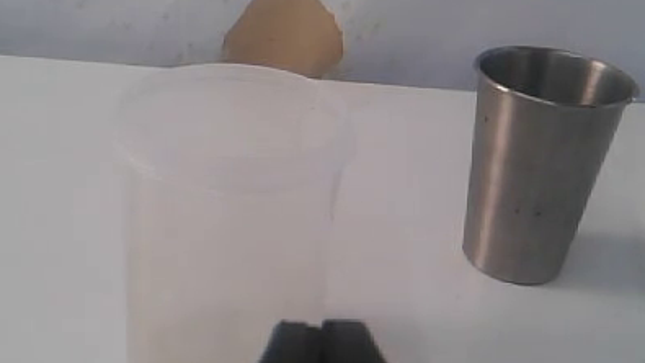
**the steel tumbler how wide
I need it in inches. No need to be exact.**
3 inches

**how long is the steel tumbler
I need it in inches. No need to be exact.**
5 inches

